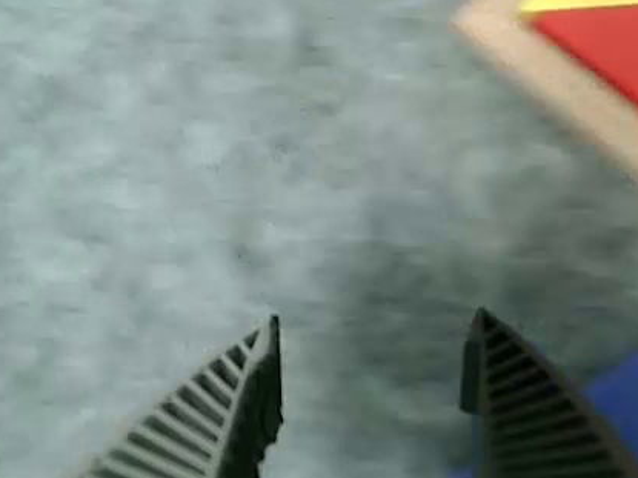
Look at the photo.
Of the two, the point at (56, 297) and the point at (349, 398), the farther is the point at (56, 297).
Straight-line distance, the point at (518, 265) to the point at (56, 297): eleven centimetres.
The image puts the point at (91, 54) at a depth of nineteen centimetres.
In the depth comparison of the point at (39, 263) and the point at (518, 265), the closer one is the point at (518, 265).
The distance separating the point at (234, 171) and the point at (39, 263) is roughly six centimetres.
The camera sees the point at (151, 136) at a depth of eighteen centimetres.
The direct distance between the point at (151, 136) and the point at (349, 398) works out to eight centimetres.
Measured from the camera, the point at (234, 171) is seventeen centimetres away.
